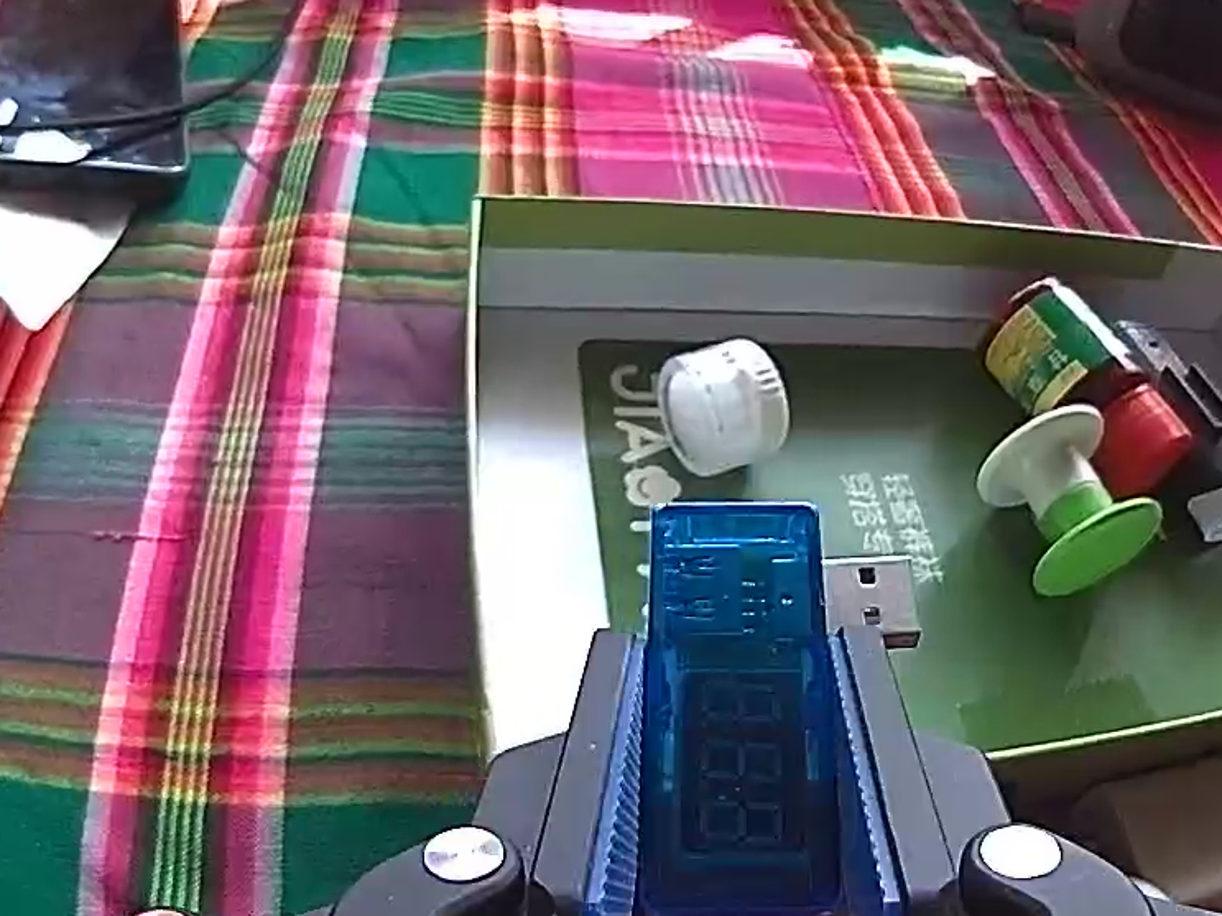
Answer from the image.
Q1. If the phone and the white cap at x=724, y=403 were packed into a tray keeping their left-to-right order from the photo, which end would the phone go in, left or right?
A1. Left

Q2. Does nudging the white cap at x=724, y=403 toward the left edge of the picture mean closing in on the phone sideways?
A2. Yes

